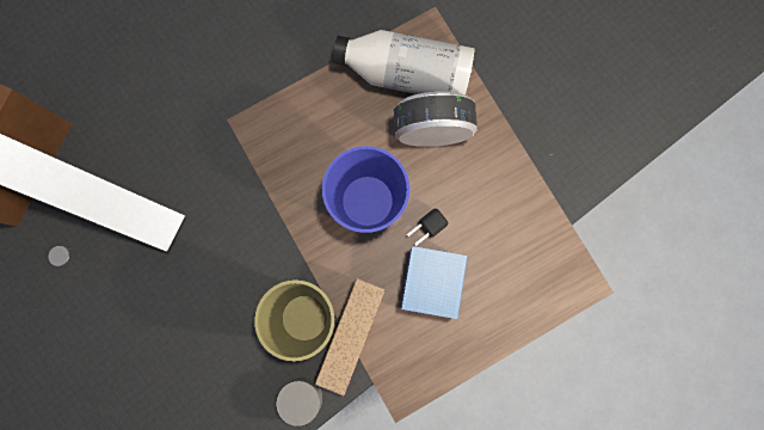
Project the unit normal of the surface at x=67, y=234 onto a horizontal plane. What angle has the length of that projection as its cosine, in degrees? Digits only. 90
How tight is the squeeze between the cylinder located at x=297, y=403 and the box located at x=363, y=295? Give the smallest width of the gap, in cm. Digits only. 0.4
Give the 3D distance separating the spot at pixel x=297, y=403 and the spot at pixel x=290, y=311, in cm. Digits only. 9.4
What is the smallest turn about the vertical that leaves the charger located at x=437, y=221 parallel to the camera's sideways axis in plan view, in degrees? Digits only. 38
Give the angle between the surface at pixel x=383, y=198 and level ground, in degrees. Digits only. 1
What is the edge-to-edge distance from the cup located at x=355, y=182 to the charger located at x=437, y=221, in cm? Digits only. 2.4
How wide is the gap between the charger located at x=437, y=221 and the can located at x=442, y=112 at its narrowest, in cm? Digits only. 7.0
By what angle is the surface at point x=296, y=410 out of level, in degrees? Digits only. 0
